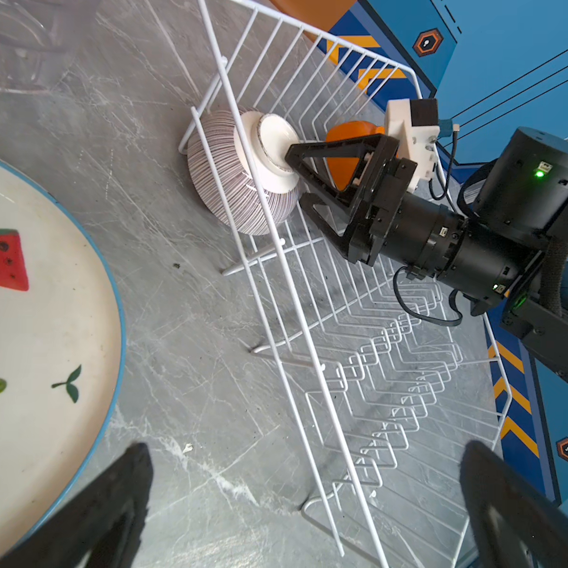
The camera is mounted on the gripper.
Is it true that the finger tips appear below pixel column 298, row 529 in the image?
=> No.
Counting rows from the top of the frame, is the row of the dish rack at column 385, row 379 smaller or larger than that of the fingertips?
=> Smaller.
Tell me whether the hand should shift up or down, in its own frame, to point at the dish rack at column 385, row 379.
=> Down.
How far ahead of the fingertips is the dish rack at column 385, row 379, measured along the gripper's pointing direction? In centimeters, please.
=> 27.6 cm.
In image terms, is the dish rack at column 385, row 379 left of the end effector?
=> No.
